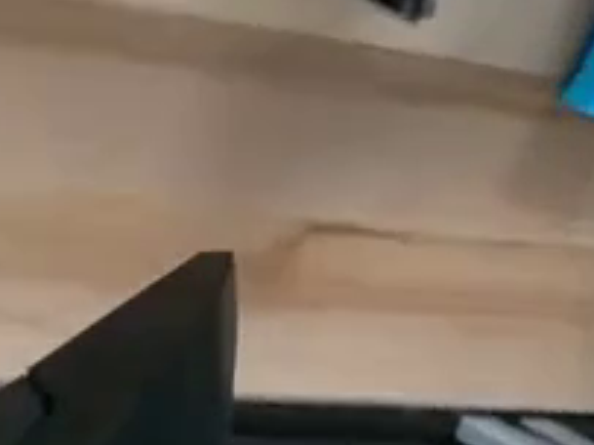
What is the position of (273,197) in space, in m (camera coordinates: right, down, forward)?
(-0.006, -0.007, 0.250)

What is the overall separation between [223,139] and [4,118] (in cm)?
5.3

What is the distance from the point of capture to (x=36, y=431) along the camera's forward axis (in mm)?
67

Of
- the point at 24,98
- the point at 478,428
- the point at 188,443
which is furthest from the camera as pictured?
the point at 478,428

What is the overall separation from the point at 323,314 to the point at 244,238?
34 millimetres

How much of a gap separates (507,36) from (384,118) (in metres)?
0.038

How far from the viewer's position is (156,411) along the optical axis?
7.7 cm

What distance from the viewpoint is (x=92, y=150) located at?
0.773ft

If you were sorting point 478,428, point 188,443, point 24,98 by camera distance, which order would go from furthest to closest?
1. point 478,428
2. point 24,98
3. point 188,443

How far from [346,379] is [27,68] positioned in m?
0.128

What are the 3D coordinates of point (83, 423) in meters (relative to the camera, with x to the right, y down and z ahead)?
(-0.015, 0.014, 0.069)

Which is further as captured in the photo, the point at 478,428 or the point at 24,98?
the point at 478,428

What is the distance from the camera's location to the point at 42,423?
0.069 metres

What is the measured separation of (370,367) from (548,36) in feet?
0.356

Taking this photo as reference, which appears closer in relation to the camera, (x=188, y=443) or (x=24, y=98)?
(x=188, y=443)

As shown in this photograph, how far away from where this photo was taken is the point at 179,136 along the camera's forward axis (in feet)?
0.777

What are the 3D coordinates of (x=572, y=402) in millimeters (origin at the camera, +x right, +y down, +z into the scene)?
(88, 57, 304)

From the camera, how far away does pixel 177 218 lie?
249mm

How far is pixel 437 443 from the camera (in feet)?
0.990

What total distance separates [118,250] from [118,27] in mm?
60

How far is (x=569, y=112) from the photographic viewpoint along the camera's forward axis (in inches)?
9.97

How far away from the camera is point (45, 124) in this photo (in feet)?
0.755
